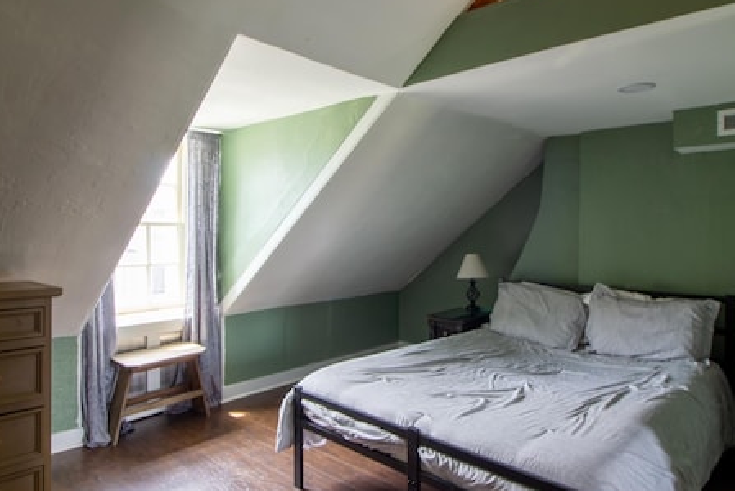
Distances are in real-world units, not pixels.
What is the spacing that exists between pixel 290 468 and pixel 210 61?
2.17m

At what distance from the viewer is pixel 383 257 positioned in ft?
15.0

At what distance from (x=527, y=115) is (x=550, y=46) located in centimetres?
124

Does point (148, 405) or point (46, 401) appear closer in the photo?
point (46, 401)

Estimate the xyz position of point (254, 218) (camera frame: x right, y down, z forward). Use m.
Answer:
(-0.79, -0.19, 3.74)

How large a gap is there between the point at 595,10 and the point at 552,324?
2.11 meters

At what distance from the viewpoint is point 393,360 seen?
9.90ft

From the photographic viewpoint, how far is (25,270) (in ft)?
8.39

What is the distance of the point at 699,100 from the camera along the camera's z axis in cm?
296

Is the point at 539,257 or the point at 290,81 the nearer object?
the point at 290,81

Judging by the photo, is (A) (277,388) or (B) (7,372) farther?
(A) (277,388)

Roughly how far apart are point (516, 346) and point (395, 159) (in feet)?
4.87

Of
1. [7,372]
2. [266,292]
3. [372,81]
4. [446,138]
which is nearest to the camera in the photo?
[7,372]

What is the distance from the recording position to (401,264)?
4893 mm

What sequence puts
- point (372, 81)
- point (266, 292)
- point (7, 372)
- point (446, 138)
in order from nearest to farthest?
point (7, 372) < point (372, 81) < point (446, 138) < point (266, 292)

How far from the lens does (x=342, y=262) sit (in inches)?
167

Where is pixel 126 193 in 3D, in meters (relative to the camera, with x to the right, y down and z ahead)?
(-1.13, -0.24, 2.52)

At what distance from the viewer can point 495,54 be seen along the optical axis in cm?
242

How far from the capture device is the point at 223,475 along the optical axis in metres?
2.88

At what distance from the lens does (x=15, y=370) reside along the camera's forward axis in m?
2.17

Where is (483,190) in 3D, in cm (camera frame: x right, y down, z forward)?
(98, -46, 441)

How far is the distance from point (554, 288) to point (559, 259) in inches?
16.7

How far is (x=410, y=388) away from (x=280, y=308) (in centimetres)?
214
